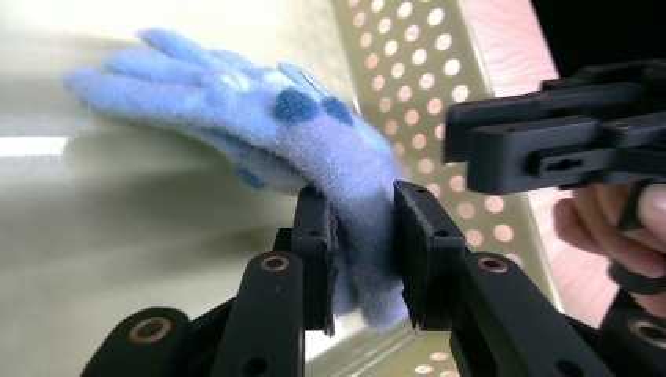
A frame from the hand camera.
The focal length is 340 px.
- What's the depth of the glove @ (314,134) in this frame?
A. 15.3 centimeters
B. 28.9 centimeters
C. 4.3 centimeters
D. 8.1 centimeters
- D
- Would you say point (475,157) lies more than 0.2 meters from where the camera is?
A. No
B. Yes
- A
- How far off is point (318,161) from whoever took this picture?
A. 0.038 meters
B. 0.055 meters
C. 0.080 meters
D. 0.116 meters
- C
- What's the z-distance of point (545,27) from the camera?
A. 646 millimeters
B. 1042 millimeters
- A
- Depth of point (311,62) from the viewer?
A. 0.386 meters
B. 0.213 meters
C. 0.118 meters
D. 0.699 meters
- B
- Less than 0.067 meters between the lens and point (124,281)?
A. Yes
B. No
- B
